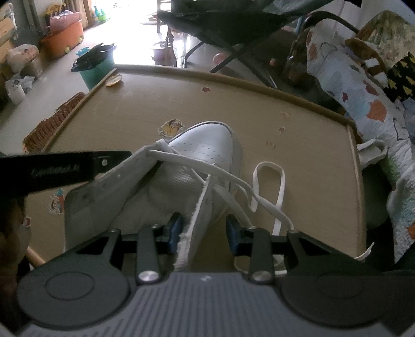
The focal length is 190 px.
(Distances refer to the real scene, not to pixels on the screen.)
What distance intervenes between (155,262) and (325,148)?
0.931 ft

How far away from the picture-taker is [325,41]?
0.714 m

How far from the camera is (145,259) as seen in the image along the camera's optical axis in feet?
0.217

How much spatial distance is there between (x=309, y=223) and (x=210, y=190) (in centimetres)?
13.6

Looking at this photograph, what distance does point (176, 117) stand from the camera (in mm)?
263

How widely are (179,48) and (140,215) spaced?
1.603 m

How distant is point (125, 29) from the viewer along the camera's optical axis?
1.613 m

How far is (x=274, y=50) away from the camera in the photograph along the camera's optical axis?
3.730ft

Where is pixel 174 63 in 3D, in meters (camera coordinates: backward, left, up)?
(-0.993, 0.185, 0.649)

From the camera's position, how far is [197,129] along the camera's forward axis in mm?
192

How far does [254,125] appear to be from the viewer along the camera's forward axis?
10.39 inches

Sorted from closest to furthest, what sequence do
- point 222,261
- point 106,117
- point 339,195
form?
point 222,261, point 339,195, point 106,117

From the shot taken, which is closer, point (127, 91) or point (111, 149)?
point (111, 149)

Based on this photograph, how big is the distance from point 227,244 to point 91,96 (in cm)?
33.3

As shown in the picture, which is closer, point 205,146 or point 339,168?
point 205,146

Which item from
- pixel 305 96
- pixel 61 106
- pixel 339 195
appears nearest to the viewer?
pixel 339 195

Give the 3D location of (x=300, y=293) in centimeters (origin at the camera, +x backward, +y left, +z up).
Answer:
(-4.5, -2.9, -3.7)

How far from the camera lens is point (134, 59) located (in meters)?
1.220

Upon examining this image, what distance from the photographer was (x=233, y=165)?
0.181m

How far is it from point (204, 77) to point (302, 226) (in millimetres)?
281

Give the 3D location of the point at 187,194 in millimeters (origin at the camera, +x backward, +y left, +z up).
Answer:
(-149, 14, -16)

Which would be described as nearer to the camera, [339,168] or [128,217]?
[128,217]

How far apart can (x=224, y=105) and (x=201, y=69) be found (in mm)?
1003
